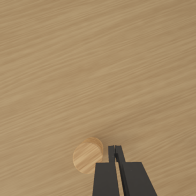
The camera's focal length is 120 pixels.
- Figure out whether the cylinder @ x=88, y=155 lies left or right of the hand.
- Left.
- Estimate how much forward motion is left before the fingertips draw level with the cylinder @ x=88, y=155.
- 20 mm.
